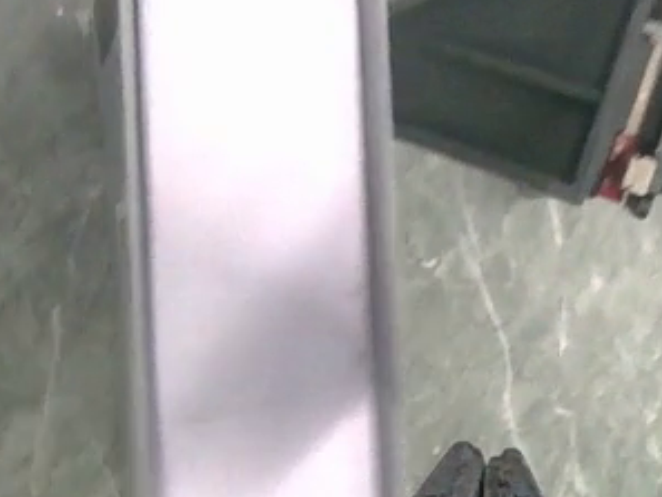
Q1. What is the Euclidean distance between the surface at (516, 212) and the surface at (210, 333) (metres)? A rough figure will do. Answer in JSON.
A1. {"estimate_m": 0.24}

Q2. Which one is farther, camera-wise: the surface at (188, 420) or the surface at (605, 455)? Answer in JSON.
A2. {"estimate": "surface at (605, 455)"}

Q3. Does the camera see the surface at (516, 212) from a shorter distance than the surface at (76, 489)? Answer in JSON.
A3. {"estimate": false}

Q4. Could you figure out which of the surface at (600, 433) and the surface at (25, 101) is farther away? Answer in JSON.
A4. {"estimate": "surface at (600, 433)"}

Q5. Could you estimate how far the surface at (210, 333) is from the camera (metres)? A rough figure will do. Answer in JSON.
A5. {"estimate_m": 0.17}

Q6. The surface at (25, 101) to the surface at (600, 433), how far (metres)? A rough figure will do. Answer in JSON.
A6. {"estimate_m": 0.25}

